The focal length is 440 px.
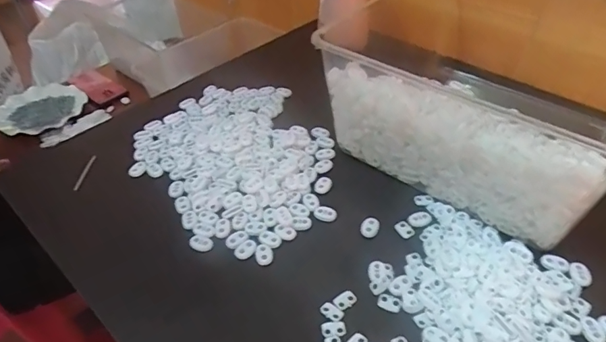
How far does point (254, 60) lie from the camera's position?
761mm

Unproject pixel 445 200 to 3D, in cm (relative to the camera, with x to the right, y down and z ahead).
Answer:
(14.9, 3.1, 45.9)

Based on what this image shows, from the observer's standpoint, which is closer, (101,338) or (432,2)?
(432,2)

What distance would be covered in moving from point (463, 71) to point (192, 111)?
0.40 meters

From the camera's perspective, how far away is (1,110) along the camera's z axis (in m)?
1.03

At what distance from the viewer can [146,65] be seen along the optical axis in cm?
91.1

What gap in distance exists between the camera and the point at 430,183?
1.526 feet

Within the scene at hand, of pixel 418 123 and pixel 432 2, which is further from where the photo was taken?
pixel 432 2

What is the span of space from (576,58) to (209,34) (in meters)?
0.69

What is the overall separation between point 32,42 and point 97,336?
3.252 feet

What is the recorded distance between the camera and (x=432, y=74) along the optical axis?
647mm

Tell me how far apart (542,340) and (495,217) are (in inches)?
4.75

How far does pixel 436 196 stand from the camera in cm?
46.7

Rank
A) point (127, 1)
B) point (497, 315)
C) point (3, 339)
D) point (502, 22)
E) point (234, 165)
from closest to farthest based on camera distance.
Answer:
point (497, 315), point (234, 165), point (502, 22), point (3, 339), point (127, 1)

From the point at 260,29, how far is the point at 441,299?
0.85 meters

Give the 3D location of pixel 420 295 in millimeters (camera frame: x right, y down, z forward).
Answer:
(101, 107, 378)

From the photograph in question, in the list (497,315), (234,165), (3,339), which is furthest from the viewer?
(3,339)

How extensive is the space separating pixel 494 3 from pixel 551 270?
374mm

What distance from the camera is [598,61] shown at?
55.8 cm

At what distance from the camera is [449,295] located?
373mm

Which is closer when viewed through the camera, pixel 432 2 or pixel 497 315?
pixel 497 315

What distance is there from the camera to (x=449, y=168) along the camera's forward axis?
425 mm

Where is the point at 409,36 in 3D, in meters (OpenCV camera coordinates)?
(0.165, -0.208, 0.683)
